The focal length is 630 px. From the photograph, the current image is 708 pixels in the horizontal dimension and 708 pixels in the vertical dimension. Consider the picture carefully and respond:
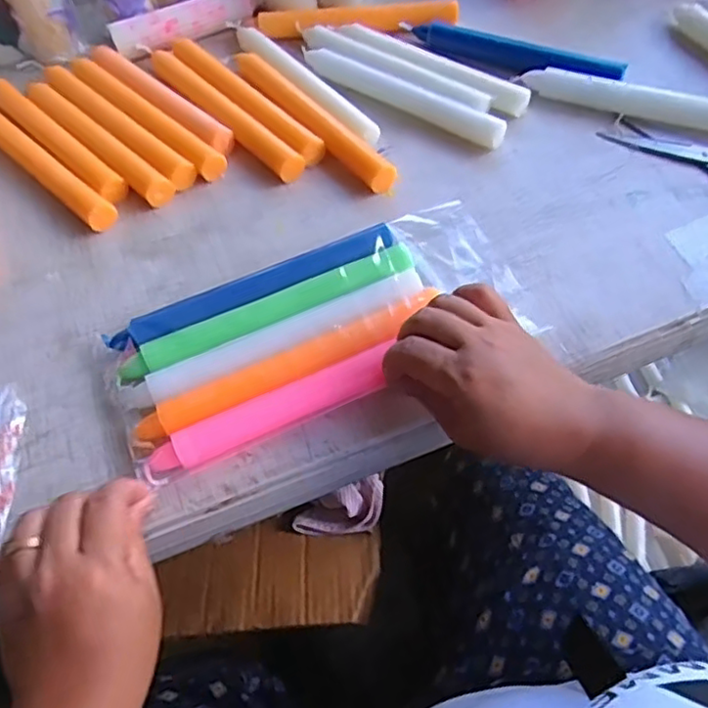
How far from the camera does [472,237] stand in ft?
1.53

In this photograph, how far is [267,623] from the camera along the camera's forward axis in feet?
1.84

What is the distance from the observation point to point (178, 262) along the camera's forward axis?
1.563ft

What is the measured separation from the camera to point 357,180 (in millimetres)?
501

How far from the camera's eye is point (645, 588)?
478mm

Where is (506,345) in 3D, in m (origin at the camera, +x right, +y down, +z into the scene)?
(0.082, -0.004, 0.342)

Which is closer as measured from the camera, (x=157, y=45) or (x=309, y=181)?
(x=309, y=181)

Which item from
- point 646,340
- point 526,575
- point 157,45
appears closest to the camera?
point 646,340

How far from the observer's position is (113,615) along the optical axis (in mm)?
293

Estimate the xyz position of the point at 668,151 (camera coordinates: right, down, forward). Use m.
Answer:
(0.246, -0.159, 0.496)

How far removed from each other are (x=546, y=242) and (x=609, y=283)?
54 mm

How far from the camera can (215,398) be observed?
1.255 ft

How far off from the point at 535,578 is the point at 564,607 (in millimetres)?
30

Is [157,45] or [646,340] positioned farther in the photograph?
[157,45]

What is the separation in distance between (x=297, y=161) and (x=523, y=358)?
0.26 meters

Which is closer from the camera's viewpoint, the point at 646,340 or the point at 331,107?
the point at 646,340

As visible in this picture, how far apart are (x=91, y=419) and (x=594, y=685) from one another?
0.34 m

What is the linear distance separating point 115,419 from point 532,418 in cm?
25.3

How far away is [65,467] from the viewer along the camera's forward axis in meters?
0.39

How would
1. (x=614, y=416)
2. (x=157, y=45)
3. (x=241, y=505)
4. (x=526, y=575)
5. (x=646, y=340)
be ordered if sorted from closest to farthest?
(x=614, y=416) < (x=241, y=505) < (x=646, y=340) < (x=526, y=575) < (x=157, y=45)

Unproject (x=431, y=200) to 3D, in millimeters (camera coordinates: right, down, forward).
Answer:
(60, -118, 489)

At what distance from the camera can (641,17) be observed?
602 mm

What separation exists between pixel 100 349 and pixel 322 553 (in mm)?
307
